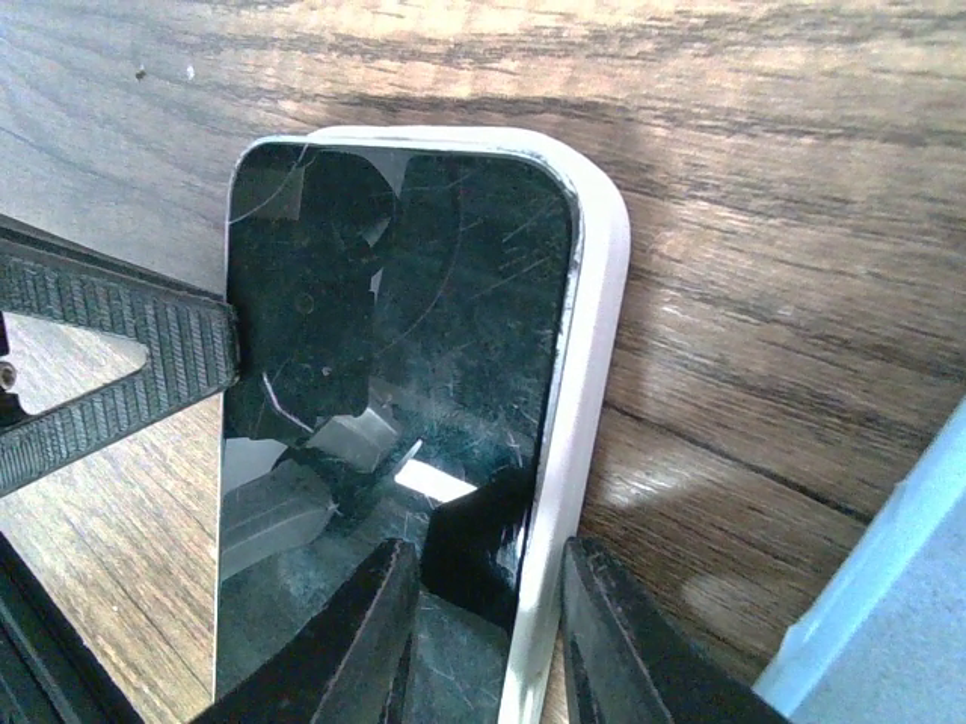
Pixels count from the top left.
gripper to the phone at (427,275) move?? left right up down fwd back
Answer: left: 1.0 centimeters, then up: 4.4 centimeters, then forward: 1.9 centimeters
